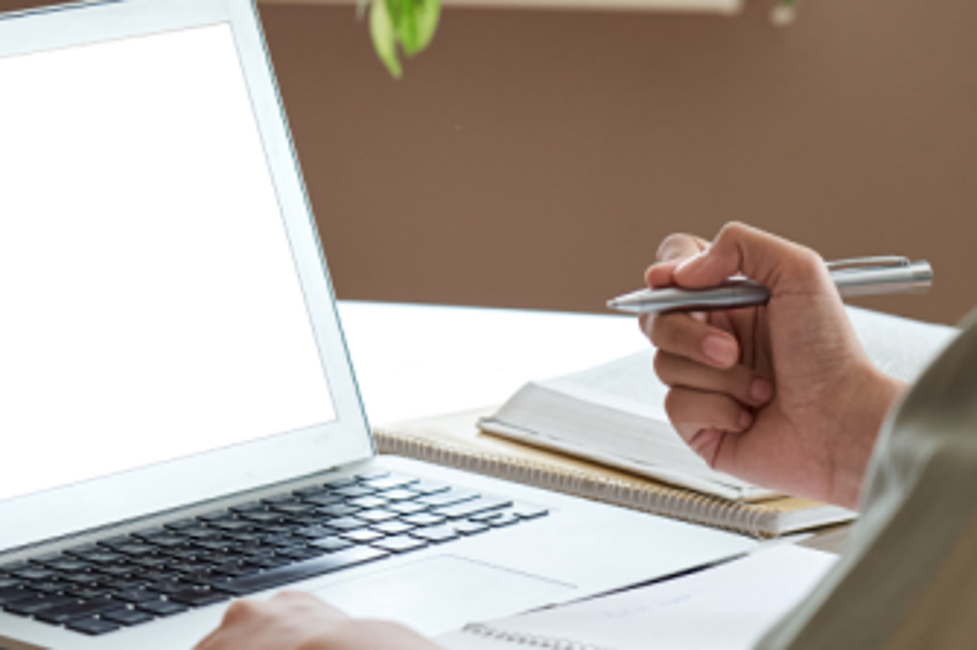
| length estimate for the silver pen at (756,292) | 135 millimeters. |
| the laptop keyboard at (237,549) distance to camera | 855 millimeters. |
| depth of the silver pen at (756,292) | 923 millimeters. |
